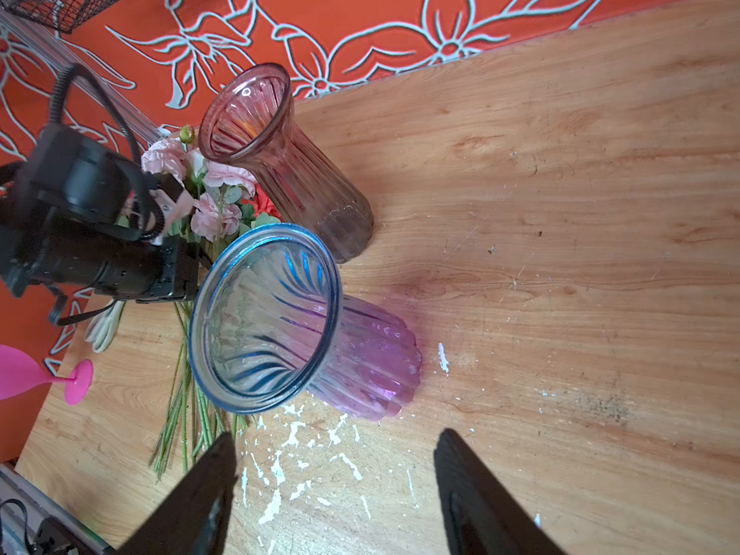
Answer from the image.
Measured from the fingertips, the vase seen at (x=281, y=336) is 5.0 inches away.
